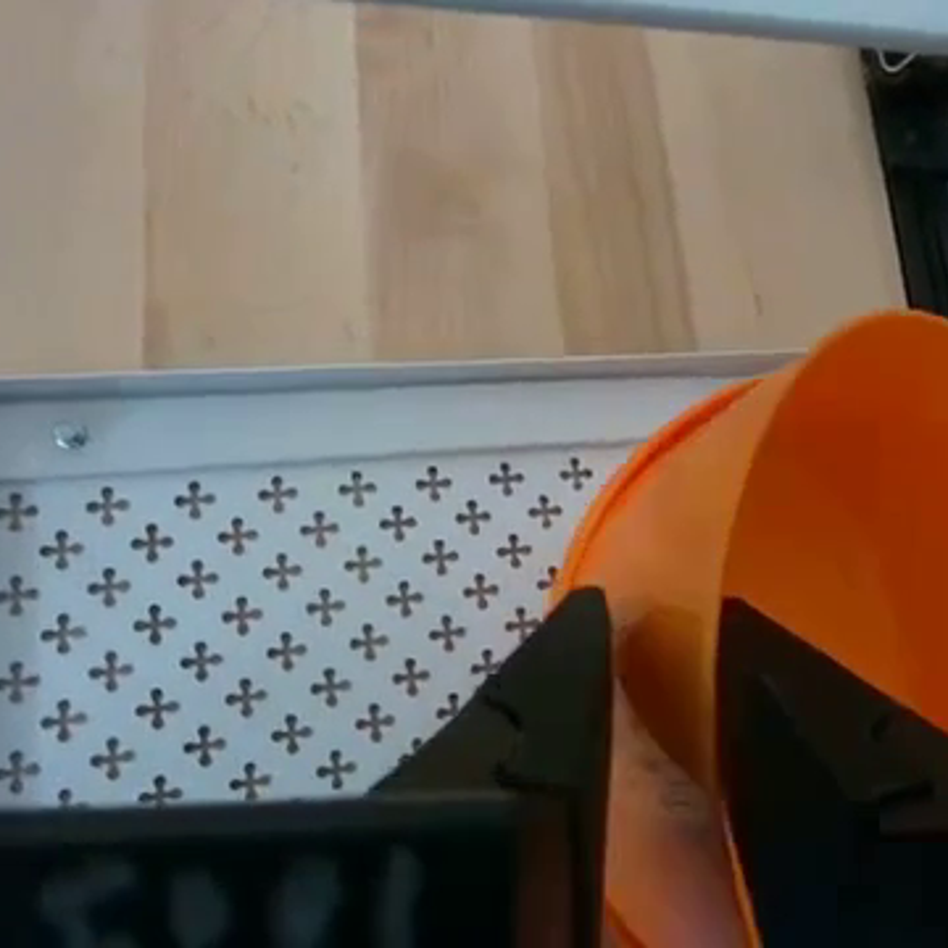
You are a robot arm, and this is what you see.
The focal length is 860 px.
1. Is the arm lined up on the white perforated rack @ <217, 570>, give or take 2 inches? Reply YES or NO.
NO.
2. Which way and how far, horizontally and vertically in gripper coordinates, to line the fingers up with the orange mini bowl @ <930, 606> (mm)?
Right: 53 millimeters and down: 21 millimeters.
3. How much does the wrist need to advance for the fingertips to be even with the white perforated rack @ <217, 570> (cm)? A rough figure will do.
Approx. 6 centimeters.
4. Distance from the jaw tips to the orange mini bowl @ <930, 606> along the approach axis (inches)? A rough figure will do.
Approx. 2 inches.
